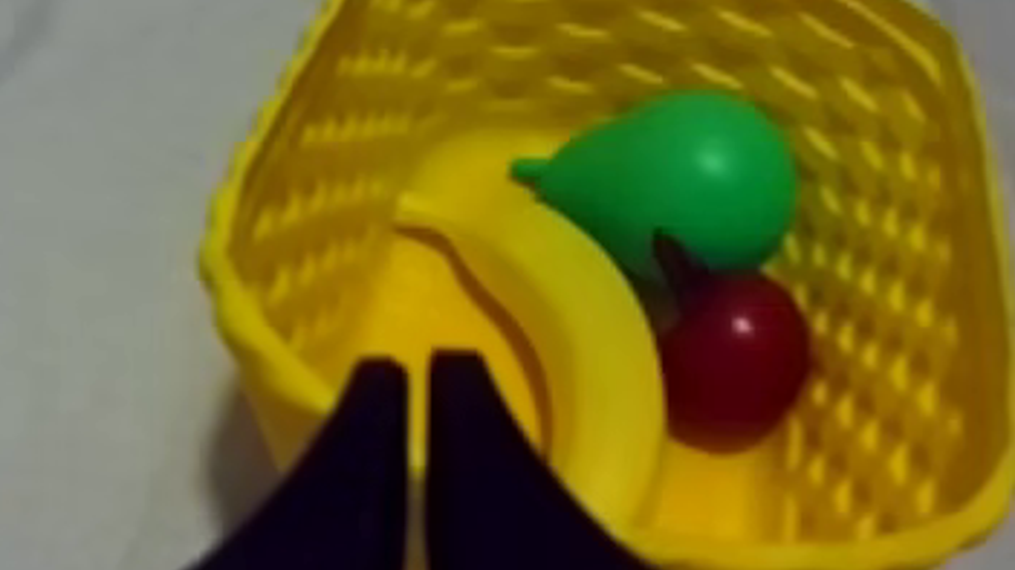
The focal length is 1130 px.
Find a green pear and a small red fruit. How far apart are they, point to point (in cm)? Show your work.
Green pear: at (678, 169), depth ~ 31.6 cm
Small red fruit: at (738, 337), depth ~ 30.1 cm
Difference across the image ~ 4.8 cm
Depth difference = 31.6 - 30.1 = 1.5 cm
Distance = sqrt(difference across the image**2 + depth difference**2) = sqrt(4.8**2 + 1.5**2) = 5.0 cm
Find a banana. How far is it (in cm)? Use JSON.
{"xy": [536, 261], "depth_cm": 32.0}
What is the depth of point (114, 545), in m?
0.26
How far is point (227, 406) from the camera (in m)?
0.30
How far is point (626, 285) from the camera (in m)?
0.32
